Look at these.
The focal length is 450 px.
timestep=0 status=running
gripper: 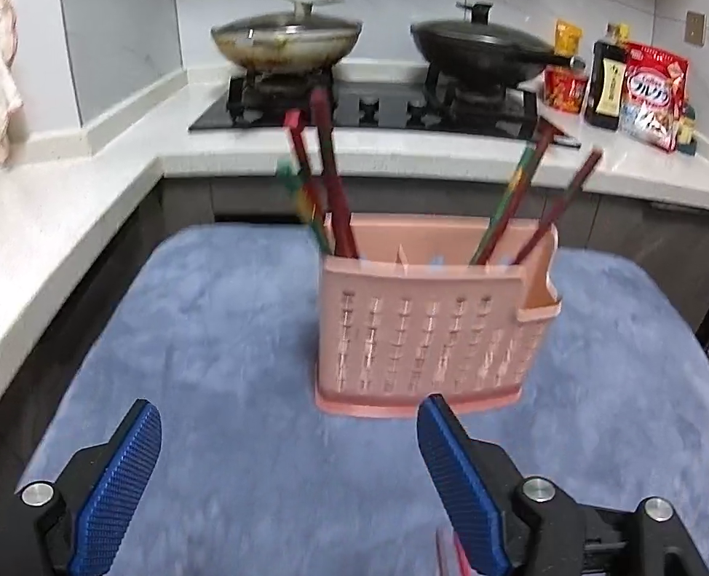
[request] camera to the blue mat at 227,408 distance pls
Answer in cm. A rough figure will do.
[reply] Approximately 35 centimeters.
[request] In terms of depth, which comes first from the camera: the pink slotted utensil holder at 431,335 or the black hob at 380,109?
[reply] The pink slotted utensil holder.
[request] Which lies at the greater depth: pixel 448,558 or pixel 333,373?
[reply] Pixel 333,373.
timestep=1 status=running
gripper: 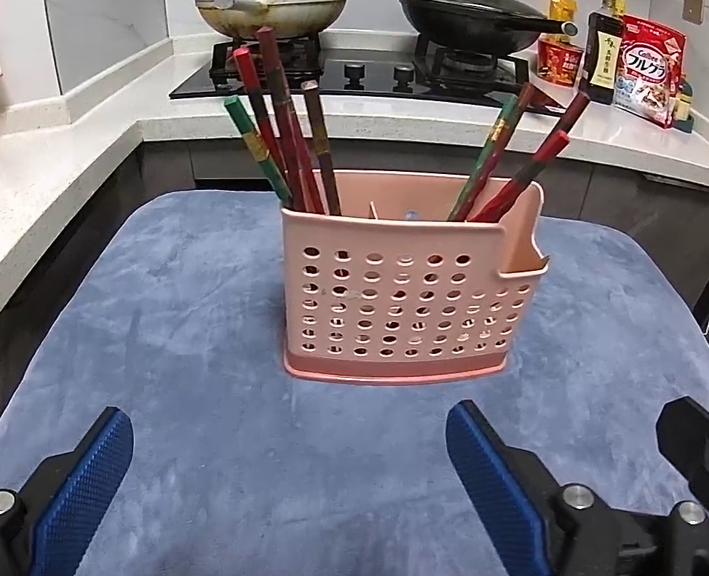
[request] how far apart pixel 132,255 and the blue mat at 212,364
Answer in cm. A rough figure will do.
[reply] Approximately 19 centimeters.
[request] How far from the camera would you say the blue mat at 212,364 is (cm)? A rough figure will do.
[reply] Approximately 34 centimeters.
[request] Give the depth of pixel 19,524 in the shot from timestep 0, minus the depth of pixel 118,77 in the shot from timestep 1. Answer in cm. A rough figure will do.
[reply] -70 centimeters.
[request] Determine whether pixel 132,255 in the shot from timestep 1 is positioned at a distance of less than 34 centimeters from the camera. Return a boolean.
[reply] False
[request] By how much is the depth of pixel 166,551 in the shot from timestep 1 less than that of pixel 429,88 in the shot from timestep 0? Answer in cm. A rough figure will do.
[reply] 78 centimeters.
